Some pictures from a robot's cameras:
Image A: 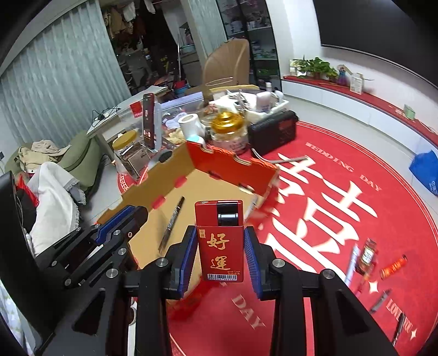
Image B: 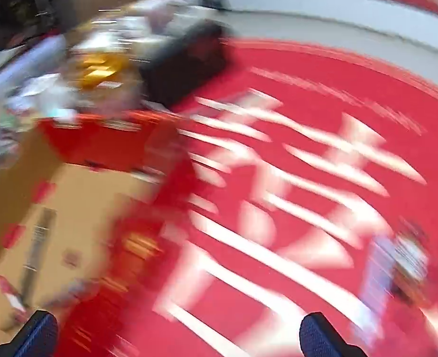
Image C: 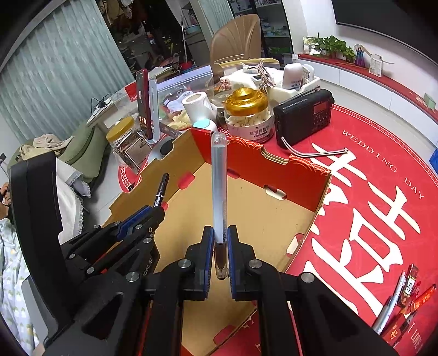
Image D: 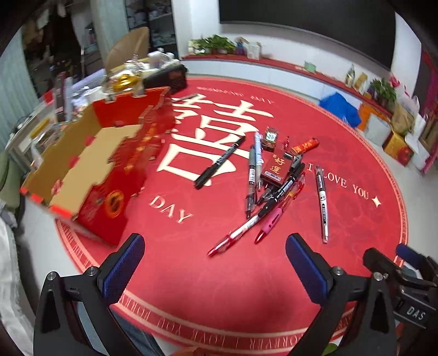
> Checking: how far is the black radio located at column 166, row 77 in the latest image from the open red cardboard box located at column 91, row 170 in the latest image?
335 mm
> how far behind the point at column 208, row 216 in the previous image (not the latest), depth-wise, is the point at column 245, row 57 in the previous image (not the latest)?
That's about 598 mm.
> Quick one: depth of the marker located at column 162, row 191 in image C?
Close to 194 mm.
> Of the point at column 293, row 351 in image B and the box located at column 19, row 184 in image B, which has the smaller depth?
Looks like the point at column 293, row 351 in image B.
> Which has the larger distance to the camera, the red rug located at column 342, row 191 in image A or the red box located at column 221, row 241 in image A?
The red rug is the farther one.
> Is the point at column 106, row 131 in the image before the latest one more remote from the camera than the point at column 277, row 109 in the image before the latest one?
yep
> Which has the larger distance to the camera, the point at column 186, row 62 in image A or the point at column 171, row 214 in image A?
It's the point at column 186, row 62 in image A.
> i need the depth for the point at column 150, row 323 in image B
Roughly 218 mm.
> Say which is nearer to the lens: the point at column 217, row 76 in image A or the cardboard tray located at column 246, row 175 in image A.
That's the cardboard tray located at column 246, row 175 in image A.
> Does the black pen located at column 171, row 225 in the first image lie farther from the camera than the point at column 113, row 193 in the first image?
nope
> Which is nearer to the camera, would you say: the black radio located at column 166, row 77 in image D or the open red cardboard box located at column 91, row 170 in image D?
Should be the open red cardboard box.
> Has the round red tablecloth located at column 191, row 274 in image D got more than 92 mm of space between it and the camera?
yep
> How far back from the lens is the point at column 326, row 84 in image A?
About 1214 mm.
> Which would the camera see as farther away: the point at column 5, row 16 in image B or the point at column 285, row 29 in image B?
It would be the point at column 5, row 16 in image B.
